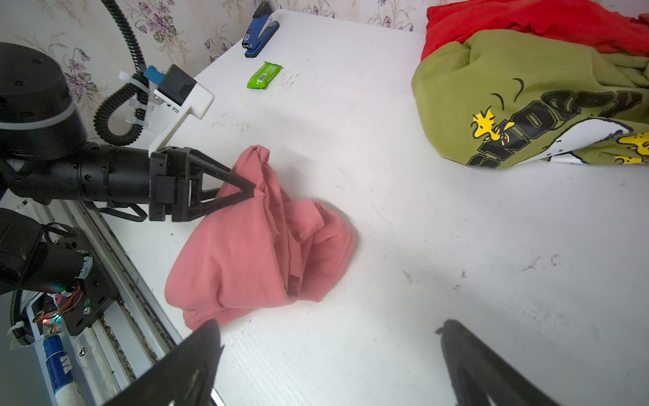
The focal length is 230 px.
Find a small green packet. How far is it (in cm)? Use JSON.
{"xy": [269, 71], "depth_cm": 54.1}
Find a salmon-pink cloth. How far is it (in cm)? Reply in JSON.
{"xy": [267, 252], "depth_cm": 23.6}
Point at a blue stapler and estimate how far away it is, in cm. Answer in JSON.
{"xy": [262, 28], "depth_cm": 62.3}
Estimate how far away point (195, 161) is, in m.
0.233
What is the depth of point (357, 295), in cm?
28.4
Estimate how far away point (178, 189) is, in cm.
22.9
